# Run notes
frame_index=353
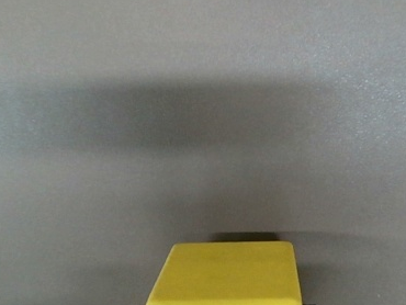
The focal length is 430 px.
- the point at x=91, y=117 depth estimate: 18 cm.
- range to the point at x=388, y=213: 17 cm.
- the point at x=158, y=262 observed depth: 18 cm.
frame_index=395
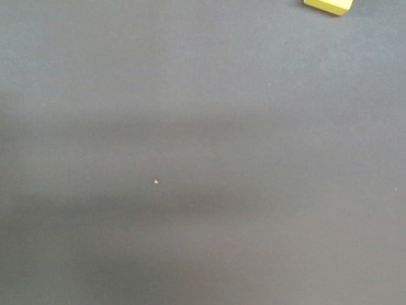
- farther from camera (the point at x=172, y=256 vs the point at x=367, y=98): The point at x=172, y=256.
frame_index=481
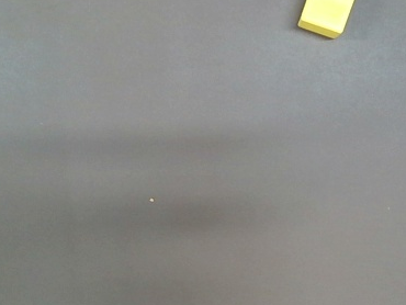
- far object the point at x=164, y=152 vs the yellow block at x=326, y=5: The point at x=164, y=152.
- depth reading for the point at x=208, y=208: 56 cm.
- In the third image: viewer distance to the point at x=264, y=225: 55 cm.
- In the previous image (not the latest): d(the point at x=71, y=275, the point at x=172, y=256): 15 cm.
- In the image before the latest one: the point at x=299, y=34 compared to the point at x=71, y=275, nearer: The point at x=299, y=34.
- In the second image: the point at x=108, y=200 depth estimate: 58 cm.
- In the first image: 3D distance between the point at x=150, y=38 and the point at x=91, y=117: 4 cm.
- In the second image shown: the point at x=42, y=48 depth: 55 cm.
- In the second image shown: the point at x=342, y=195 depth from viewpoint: 52 cm.
